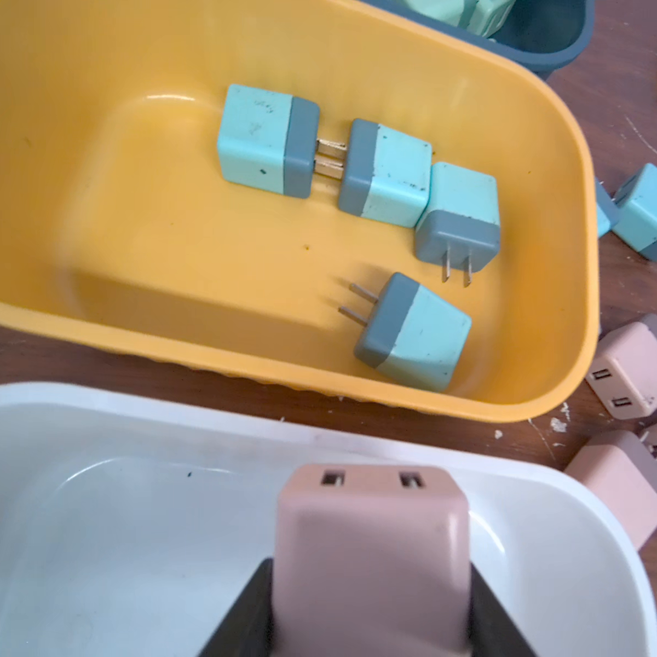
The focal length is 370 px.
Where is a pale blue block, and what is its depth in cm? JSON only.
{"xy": [257, 110], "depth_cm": 18.2}
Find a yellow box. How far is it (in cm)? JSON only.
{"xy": [67, 215], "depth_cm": 17.0}
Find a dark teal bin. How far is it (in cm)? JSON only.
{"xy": [542, 37], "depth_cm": 23.6}
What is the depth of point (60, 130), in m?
0.164
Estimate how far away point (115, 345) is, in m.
0.110
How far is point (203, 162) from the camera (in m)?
0.195
